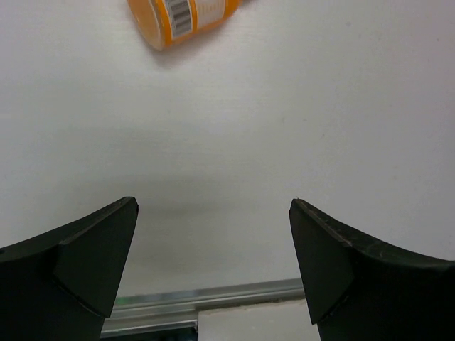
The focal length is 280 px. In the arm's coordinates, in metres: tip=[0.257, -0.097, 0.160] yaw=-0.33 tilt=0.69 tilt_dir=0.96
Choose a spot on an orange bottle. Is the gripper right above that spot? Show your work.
Orange bottle: pixel (166, 21)
Going straight down, the gripper lands at: (185, 158)
Error right in the picture ≈ -0.017 m
Error up in the picture ≈ 0.112 m
Picture right, in the arm's axes = (cos(yaw), sin(yaw)) = (cos(-0.33), sin(-0.33)) = (0.946, -0.324)
Picture up, in the arm's axes = (-sin(yaw), cos(yaw)) = (0.324, 0.946)
Move = error right × picture right + error up × picture up = -0.017 × (0.946, -0.324) + 0.112 × (0.324, 0.946) = (0.020, 0.111) m
Goal = tip + move = (0.257, -0.097) + (0.020, 0.111) = (0.277, 0.014) m
Length of the move = √(0.020² + 0.111²) = 0.113 m
Lined up (within 0.02 m)? 0.113 ≥ 0.02, so no
